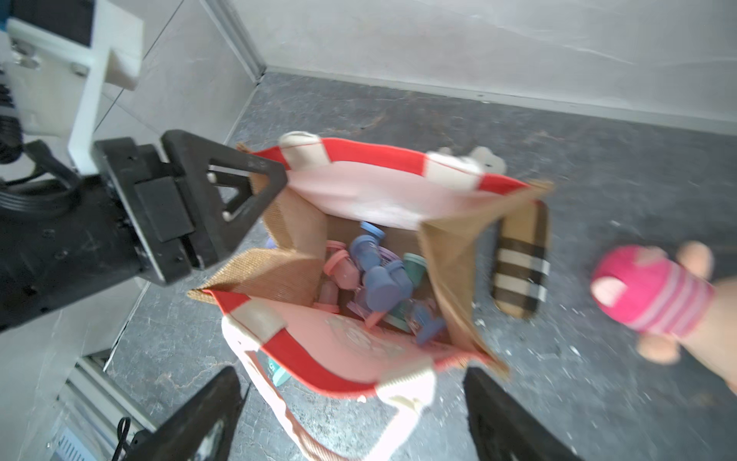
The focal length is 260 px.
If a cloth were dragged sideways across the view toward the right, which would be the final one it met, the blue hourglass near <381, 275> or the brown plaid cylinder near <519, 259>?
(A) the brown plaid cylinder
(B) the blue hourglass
A
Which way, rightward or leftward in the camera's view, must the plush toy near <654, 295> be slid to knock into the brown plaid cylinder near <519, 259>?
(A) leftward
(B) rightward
A
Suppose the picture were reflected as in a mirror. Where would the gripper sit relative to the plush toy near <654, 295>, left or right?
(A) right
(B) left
A
